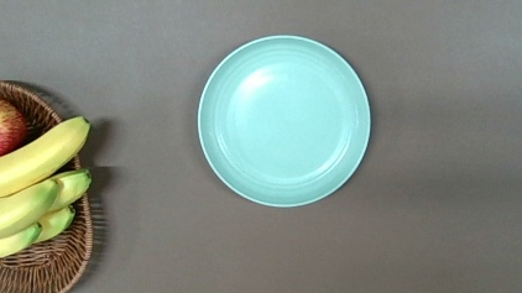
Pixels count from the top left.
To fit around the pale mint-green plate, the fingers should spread 198 mm.
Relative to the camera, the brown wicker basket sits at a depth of 606 mm.
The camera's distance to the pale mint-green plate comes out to 571 mm.
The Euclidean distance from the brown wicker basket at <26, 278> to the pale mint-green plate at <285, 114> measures 390 mm.
